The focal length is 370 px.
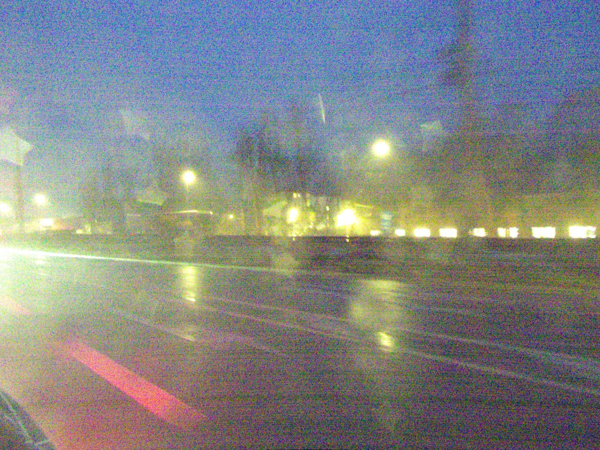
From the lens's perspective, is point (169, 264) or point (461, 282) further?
point (169, 264)

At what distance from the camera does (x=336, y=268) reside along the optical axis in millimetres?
12576

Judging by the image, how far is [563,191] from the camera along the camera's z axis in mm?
54791

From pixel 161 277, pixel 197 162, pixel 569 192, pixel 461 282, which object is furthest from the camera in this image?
pixel 197 162

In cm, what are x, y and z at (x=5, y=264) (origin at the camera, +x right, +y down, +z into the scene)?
(-1473, 193, 1906)

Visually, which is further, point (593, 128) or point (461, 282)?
point (593, 128)

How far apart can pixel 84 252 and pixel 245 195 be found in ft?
168

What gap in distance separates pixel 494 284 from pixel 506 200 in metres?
58.5

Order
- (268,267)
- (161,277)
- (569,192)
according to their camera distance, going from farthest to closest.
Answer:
(569,192)
(268,267)
(161,277)

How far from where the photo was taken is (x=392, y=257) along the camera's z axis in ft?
44.5

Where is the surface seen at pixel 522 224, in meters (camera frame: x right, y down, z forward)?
(22.20, -0.05, 36.70)

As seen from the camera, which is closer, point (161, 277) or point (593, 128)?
point (161, 277)

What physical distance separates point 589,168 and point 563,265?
108 feet

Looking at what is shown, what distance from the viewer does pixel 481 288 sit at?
951 cm

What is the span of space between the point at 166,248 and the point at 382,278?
53.0 feet

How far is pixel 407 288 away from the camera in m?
10.6

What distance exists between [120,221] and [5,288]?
6796 centimetres

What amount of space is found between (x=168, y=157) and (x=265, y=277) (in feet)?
238

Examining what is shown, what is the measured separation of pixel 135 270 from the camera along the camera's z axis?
15.7 metres

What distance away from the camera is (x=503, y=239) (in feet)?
59.3

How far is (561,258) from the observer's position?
35.8 feet

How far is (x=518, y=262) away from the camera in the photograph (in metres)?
10.9

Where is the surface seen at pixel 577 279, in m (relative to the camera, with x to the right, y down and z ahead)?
(6.63, 1.27, 8.78)
